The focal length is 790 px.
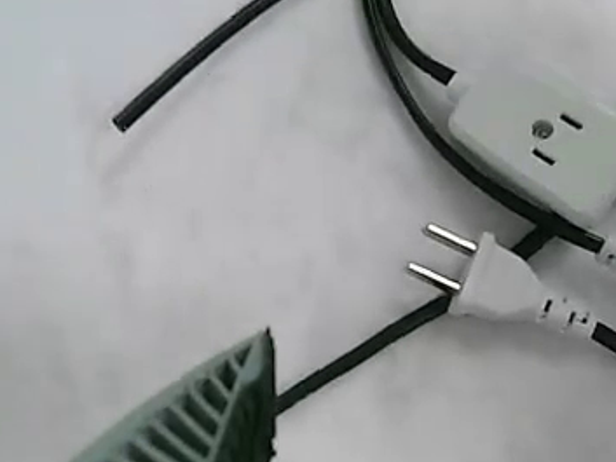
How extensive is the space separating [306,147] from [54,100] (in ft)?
0.24

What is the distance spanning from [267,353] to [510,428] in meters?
0.11

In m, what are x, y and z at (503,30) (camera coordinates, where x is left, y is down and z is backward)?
(-0.054, -0.056, -0.219)

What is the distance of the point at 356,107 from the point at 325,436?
88mm

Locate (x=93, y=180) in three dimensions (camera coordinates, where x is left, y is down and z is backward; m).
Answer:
(0.059, -0.014, -0.218)

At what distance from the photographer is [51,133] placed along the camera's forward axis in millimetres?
220

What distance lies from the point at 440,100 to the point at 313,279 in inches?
2.38

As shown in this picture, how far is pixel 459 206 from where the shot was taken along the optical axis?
21.4 cm

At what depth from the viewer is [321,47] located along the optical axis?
220 mm

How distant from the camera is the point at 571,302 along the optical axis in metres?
0.21

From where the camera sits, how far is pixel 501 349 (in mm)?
210

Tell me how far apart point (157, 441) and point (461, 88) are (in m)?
0.14

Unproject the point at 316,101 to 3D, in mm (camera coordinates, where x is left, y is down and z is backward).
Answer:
(-2, -36, -218)

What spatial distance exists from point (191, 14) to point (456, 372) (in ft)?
0.40

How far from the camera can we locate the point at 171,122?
219mm

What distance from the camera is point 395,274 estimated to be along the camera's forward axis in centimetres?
21.2

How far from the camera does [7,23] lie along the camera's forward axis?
0.735ft

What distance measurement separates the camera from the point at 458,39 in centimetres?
21.9
